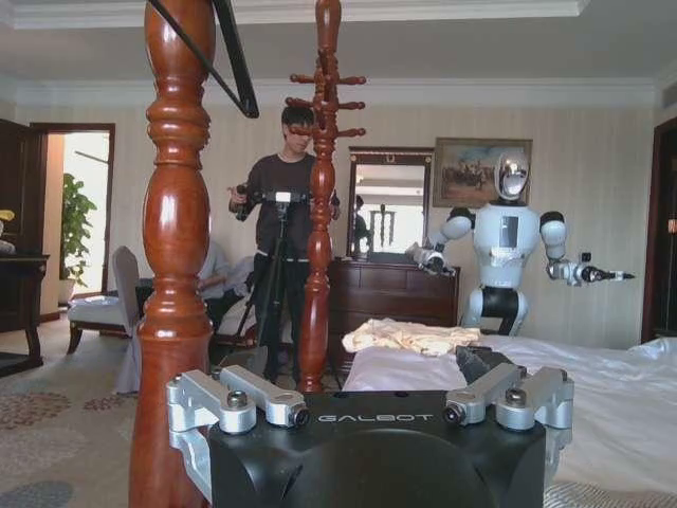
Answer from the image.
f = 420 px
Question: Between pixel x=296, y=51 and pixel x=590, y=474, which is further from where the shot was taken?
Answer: Pixel x=296, y=51

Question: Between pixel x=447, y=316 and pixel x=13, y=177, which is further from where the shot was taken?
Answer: Pixel x=13, y=177

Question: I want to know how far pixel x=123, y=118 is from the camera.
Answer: 13ft

